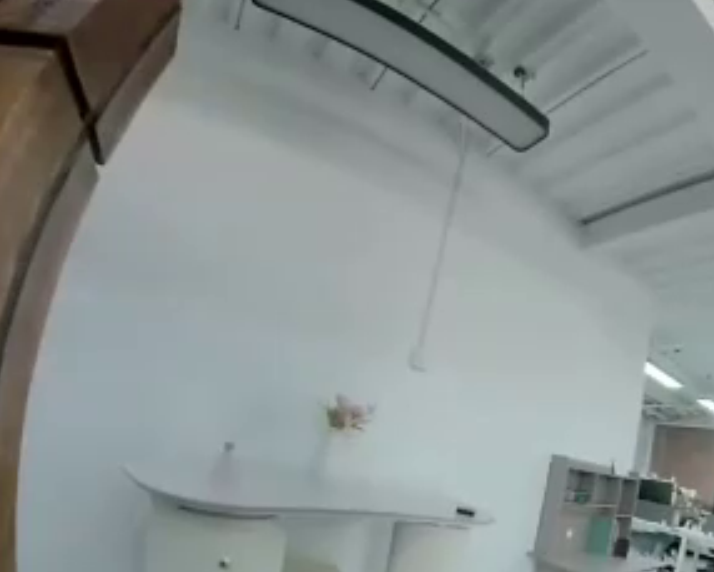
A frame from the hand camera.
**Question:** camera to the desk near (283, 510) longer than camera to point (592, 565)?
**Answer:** No.

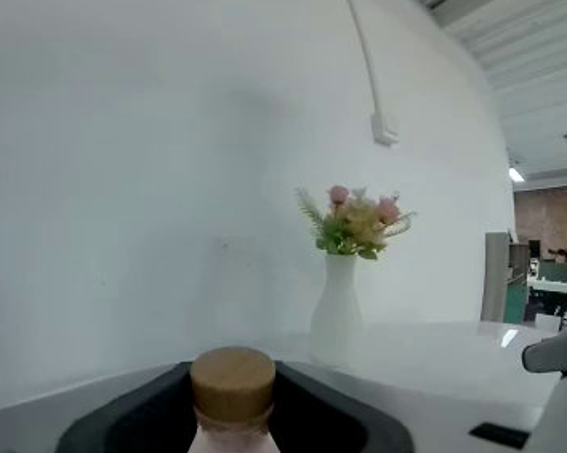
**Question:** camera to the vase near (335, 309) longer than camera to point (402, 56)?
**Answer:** No.

